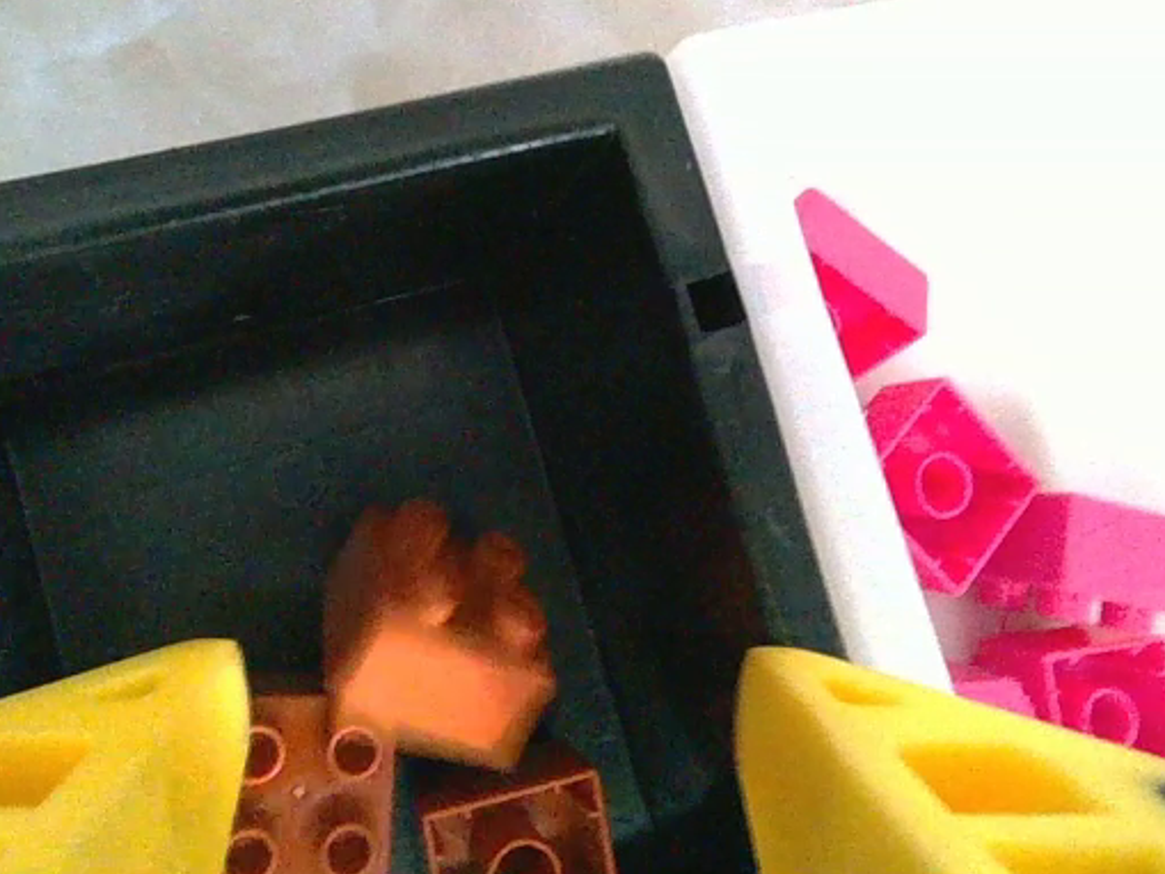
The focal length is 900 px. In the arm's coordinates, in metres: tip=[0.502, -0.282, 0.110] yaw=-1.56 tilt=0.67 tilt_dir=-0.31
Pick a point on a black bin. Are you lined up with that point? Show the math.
Black bin: pixel (97, 406)
Spot straight below the gripper: (411, 632)
Offset right in the picture ≈ -0.055 m
Offset up in the picture ≈ 0.039 m
Picture right, in the arm's axes = (cos(yaw), sin(yaw)) = (cos(-1.56), sin(-1.56)) = (0.011, -1.000)
Picture up, in the arm's axes = (-sin(yaw), cos(yaw)) = (1.000, 0.011)
Move = offset right · picture right + offset up · picture up = -0.055 · (0.011, -1.000) + 0.039 · (1.000, 0.011) = (0.038, 0.055) m
Goal = tip + move = (0.502, -0.282) + (0.038, 0.055) = (0.540, -0.227) m
Length of the move = √(0.038² + 0.055²) = 0.067 m
Lined up (within 0.02 m)? 0.067 ≥ 0.02, so no
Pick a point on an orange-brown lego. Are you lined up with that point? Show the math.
Orange-brown lego: pixel (433, 618)
Spot straight below the gripper: (411, 632)
Offset right in the picture ≈ 0.004 m
Offset up in the picture ≈ 0.002 m
Picture right, in the arm's axes = (cos(yaw), sin(yaw)) = (cos(-1.56), sin(-1.56)) = (0.011, -1.000)
Picture up, in the arm's axes = (-sin(yaw), cos(yaw)) = (1.000, 0.011)
Move = offset right · picture right + offset up · picture up = 0.004 · (0.011, -1.000) + 0.002 · (1.000, 0.011) = (0.002, -0.004) m
Goal = tip + move = (0.502, -0.282) + (0.002, -0.004) = (0.504, -0.286) m
Length of the move = √(0.002² + (-0.004)²) = 0.004 m
Lined up (within 0.02 m)? 0.004 < 0.02, so yes
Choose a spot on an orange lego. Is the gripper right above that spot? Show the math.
Orange lego: pixel (525, 836)
Spot straight below the gripper: (411, 632)
Offset right in the picture ≈ 0.023 m
Offset up in the picture ≈ -0.035 m
Picture right, in the arm's axes = (cos(yaw), sin(yaw)) = (cos(-1.56), sin(-1.56)) = (0.011, -1.000)
Picture up, in the arm's axes = (-sin(yaw), cos(yaw)) = (1.000, 0.011)
Move = offset right · picture right + offset up · picture up = 0.023 · (0.011, -1.000) + (-0.035) · (1.000, 0.011) = (-0.035, -0.023) m
Goal = tip + move = (0.502, -0.282) + (-0.035, -0.023) = (0.467, -0.305) m
Length of the move = √((-0.035)² + (-0.023)²) = 0.042 m
Lined up (within 0.02 m)? 0.042 ≥ 0.02, so no
